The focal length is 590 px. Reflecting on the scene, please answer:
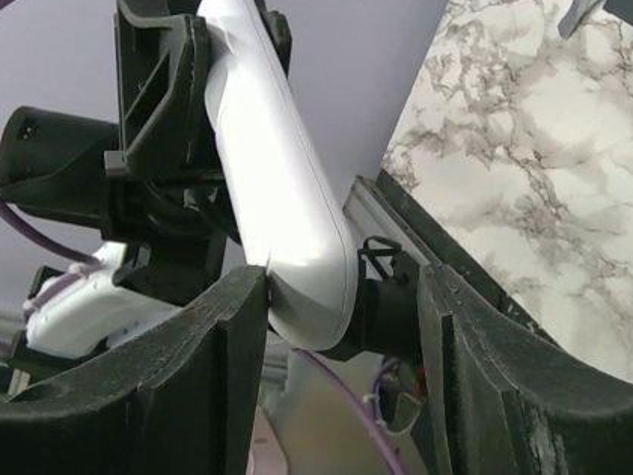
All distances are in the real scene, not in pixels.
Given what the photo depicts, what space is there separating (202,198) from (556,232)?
24.6 cm

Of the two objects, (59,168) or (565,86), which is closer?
(59,168)

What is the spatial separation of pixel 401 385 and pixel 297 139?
42.9cm

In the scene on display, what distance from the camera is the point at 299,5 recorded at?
26.56 inches

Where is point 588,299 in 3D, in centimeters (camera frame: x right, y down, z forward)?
(17.3, 4.0, 36.6)

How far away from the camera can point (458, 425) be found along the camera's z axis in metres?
0.095

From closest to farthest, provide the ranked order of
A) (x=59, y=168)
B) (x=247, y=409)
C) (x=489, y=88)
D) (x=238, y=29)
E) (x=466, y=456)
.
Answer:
(x=466, y=456)
(x=247, y=409)
(x=238, y=29)
(x=59, y=168)
(x=489, y=88)

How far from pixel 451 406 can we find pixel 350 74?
66.0cm

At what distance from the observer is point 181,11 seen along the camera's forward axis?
11.04 inches

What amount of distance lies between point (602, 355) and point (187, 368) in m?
0.326

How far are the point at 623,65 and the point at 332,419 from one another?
0.469 metres

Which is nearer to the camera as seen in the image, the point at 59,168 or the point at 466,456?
the point at 466,456

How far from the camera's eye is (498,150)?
1.632 ft

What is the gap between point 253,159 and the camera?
0.168 meters

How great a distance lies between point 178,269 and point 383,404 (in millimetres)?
280

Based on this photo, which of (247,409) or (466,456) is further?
(247,409)

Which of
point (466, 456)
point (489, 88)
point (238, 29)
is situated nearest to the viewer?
point (466, 456)

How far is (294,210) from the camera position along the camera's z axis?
150 mm

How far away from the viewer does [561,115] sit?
43.1cm

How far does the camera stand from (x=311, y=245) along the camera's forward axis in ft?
0.469

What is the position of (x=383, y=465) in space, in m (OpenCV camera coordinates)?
(0.062, 0.206, 0.545)

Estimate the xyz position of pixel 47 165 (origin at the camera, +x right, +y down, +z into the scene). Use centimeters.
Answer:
(-14.6, -4.0, 33.2)

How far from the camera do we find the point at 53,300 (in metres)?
0.499
